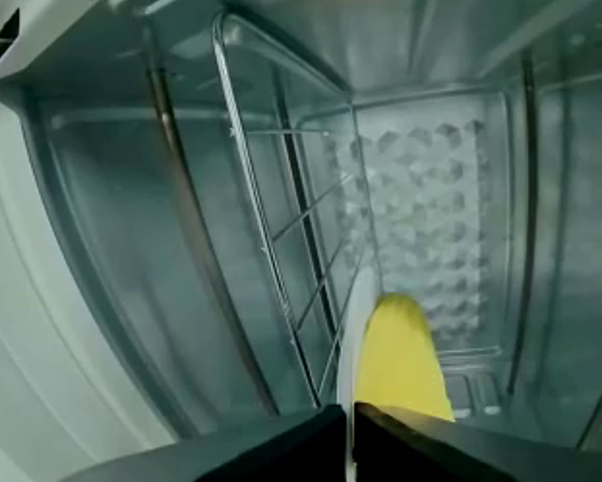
Okay, point (177, 316) versus point (355, 111): which one's closer to the camera?
=> Point (177, 316) is the nearer one.
Need the closer of point (177, 388) and point (399, 434) to the camera.
=> That's point (399, 434).
Range to point (457, 310) in centimetres?
=> 28.4 cm, roughly.
What depth does the camera see point (390, 180) at in centimetres?
=> Its depth is about 26.1 cm.
If I'm looking through this camera, how far away is point (275, 422) in centimetres?
=> 8.4 cm or so.
